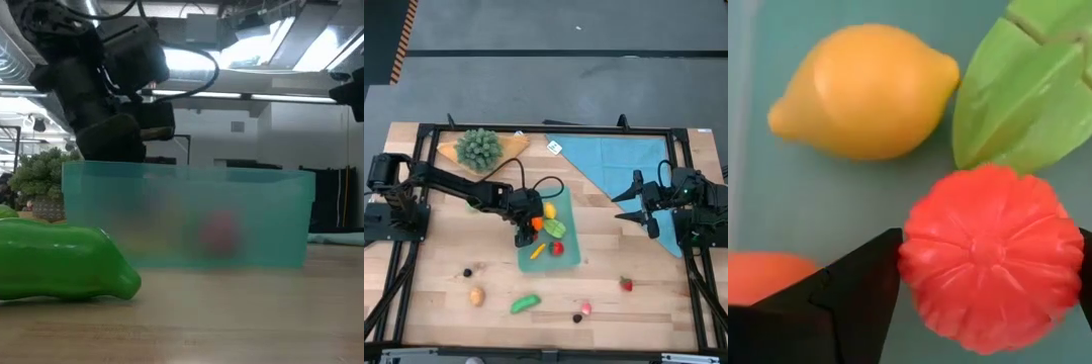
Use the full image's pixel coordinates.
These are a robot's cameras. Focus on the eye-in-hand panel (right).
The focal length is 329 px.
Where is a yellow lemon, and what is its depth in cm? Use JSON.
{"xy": [863, 91], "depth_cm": 9.3}
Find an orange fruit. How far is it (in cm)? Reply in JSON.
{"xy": [732, 278], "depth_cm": 7.6}
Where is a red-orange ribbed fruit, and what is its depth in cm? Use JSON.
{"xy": [989, 258], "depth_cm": 8.1}
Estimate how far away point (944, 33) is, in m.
0.141
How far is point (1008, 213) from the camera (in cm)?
8.5
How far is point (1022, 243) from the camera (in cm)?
8.2
